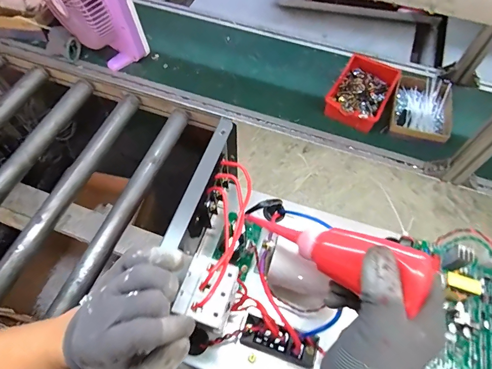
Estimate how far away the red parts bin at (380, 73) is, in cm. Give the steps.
Opposite edges: (376, 60), (343, 123)
Real size ≈ 18.2 cm
Size in the image = √((376 - 343)² + (123 - 60)²) = 71 px
Focal length ≈ 340 px
Depth = focal length × real size / size in the image = 340 × 18.2 / 71 = 87.2 cm
